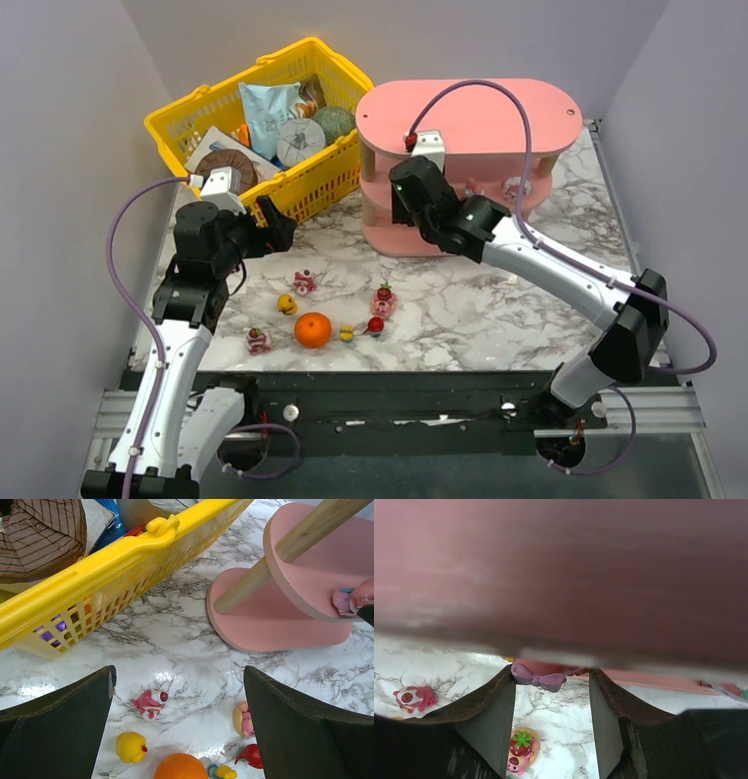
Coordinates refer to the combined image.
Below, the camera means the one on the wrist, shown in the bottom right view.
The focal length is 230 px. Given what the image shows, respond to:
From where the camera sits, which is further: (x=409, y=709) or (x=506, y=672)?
(x=409, y=709)

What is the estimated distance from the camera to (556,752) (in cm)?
35.6

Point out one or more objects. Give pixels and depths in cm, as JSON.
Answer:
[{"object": "strawberry-topped figurine", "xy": [521, 747], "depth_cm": 30.9}]

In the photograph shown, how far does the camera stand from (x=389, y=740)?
0.041 metres

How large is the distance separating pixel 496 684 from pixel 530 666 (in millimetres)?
27

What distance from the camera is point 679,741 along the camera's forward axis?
39 mm

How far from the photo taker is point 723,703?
1.175 ft

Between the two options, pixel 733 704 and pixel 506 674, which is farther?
pixel 733 704

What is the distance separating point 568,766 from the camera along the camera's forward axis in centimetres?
35.2

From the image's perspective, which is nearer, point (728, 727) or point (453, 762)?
point (728, 727)

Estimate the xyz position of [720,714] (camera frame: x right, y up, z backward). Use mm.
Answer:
(23, -11, -33)

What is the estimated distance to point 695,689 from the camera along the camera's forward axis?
0.339m

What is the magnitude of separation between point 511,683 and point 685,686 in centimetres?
30.3

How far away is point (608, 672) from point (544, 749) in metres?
0.157

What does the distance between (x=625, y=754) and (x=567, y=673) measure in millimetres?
73

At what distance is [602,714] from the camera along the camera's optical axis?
9.1 centimetres

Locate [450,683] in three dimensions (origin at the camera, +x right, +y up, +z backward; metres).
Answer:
(-0.187, -0.072, -0.379)

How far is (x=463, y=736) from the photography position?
0.063 m
